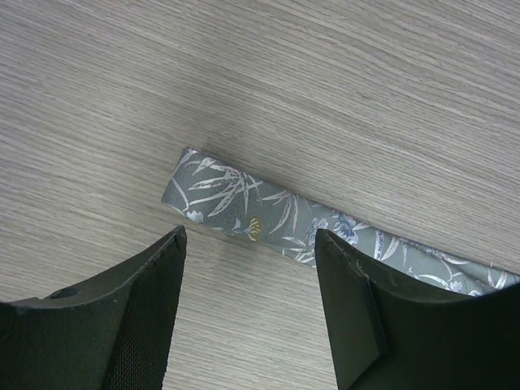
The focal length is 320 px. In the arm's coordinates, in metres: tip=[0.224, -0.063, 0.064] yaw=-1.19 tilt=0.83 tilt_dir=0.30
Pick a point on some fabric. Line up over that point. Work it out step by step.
Fabric: pixel (217, 195)
Where the gripper would land: (248, 225)
Gap right in the image: about -0.017 m
Gap up in the image: about 0.017 m
Image right, in the arm's axes = (cos(yaw), sin(yaw)) = (cos(-1.19), sin(-1.19)) = (0.372, -0.928)
Image up, in the arm's axes = (-sin(yaw), cos(yaw)) = (0.928, 0.372)
Move = gap right * image right + gap up * image up = -0.017 * (0.372, -0.928) + 0.017 * (0.928, 0.372) = (0.009, 0.022) m
New position = tip + move = (0.224, -0.063) + (0.009, 0.022) = (0.233, -0.041) m
Length of the move = sqrt(0.009^2 + 0.022^2) = 0.024 m
Lined up before the move (within 0.02 m)? 0.024 >= 0.02, so no
